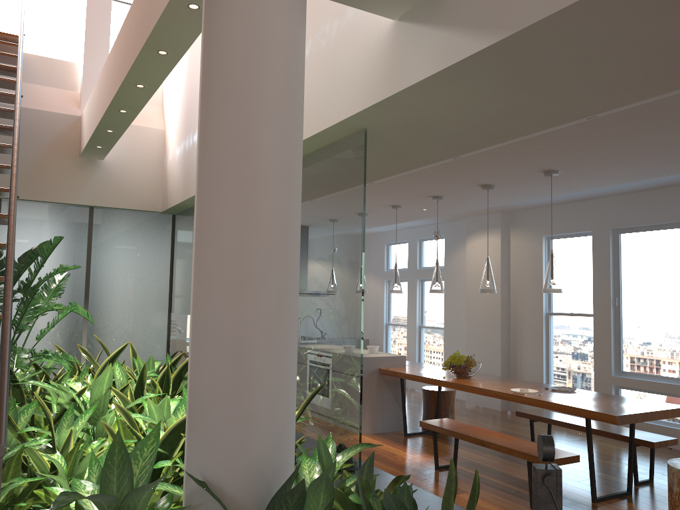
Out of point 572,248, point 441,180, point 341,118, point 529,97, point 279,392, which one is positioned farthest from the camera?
point 572,248

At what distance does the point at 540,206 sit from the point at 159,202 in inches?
185

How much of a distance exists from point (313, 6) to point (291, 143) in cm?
160

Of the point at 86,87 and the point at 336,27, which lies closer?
the point at 336,27

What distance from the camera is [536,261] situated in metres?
7.71

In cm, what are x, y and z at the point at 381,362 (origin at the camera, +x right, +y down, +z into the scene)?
(46, 120, 653)

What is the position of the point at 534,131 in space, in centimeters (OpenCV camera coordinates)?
(93, -59, 282)

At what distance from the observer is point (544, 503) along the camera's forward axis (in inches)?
88.5

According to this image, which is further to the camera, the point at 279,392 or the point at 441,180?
the point at 441,180

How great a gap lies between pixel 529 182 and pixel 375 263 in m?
5.92

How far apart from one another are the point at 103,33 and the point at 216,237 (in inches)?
191

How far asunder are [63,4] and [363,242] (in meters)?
5.85

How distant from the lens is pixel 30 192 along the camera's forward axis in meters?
5.21

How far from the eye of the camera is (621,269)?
674 cm

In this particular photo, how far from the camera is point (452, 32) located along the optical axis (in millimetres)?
2059

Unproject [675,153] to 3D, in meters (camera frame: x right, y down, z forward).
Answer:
(2.37, -0.72, 4.17)

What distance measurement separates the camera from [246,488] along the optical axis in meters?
1.63

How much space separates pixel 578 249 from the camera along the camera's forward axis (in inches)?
288

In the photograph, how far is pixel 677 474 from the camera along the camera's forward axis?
12.5 ft

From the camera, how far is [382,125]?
2784mm

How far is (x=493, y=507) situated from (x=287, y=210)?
334cm

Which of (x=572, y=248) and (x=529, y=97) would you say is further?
(x=572, y=248)

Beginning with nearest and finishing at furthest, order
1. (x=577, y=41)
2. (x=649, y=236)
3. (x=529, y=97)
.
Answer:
(x=577, y=41) → (x=529, y=97) → (x=649, y=236)
